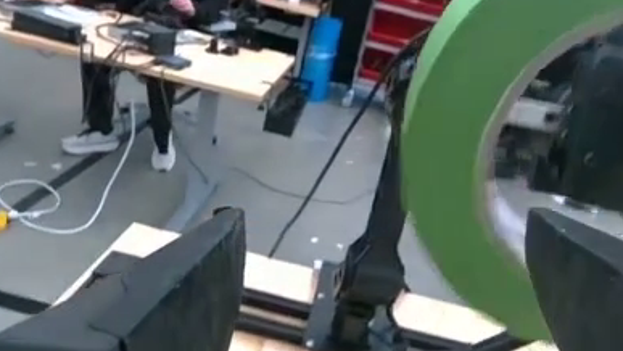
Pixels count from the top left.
What is the Euclidean distance between the spot at x=124, y=247 and the roll near x=469, y=156? Use m.
Answer: About 0.84 metres apart.
Taking depth into account, what's the distance between the spot at x=198, y=271 and the spot at x=71, y=53? Use m.
Answer: About 2.24 metres.
Give me the depth of the roll near x=469, y=156. Use m.
Answer: Roughly 0.13 metres.
At what distance from the camera does the spot at x=303, y=224 appear? Use m.
Answer: I'd say 2.73 metres.
Checking: how far is the spot at x=124, y=247 from my camera right now? Use m.
Answer: 0.88 metres, roughly.
What's the depth to the spot at x=340, y=248? Use m.
Answer: 2.59 metres, roughly.
